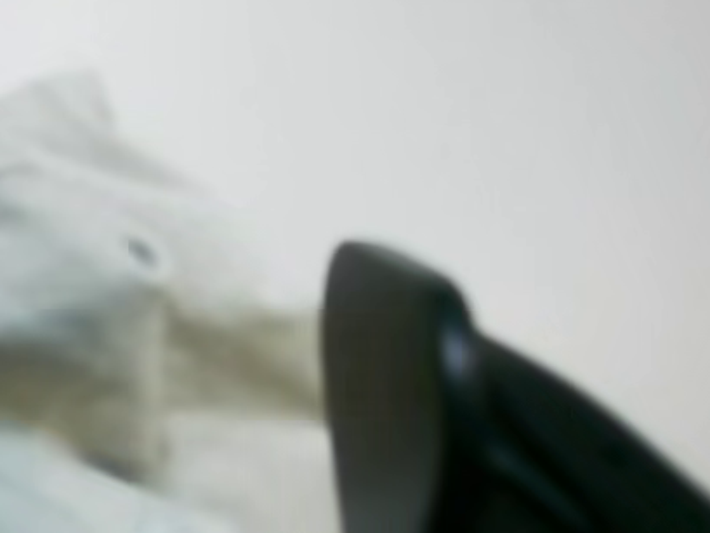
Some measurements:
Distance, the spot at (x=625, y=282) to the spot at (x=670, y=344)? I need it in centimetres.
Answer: 1.8 cm.
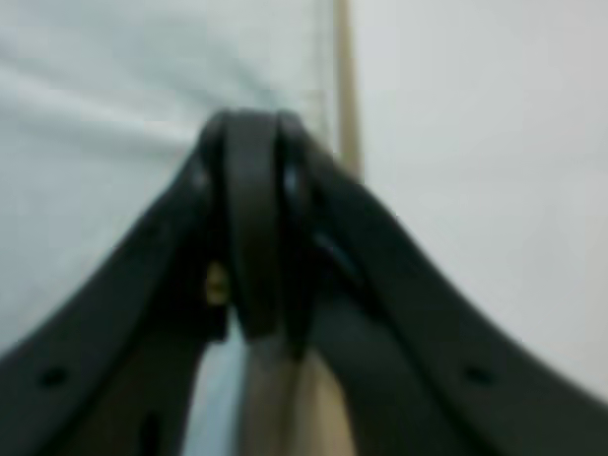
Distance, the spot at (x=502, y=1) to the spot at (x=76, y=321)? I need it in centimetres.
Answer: 9.9 cm.
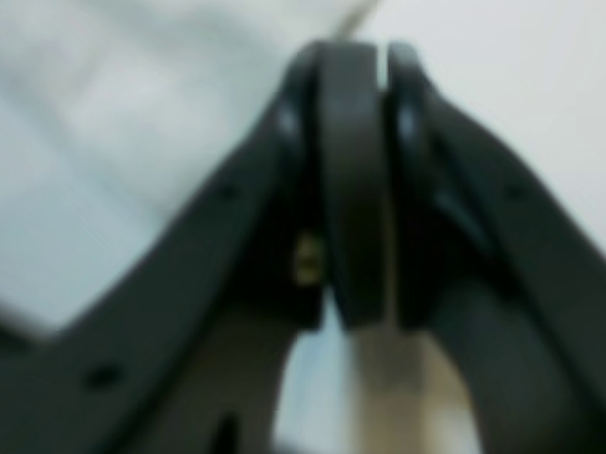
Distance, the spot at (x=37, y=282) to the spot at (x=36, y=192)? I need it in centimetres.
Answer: 2.0 cm.
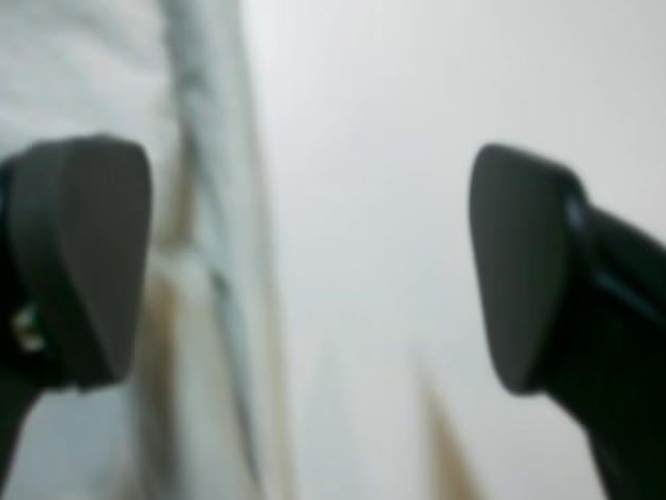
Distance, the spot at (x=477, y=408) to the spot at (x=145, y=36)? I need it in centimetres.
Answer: 16.1 cm.
